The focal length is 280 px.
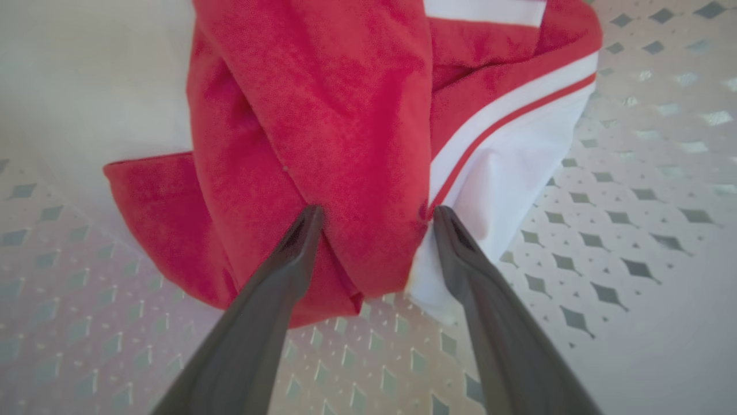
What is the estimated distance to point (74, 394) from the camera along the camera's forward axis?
8.5 cm

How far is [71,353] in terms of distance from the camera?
3.60 inches

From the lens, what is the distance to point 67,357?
90mm
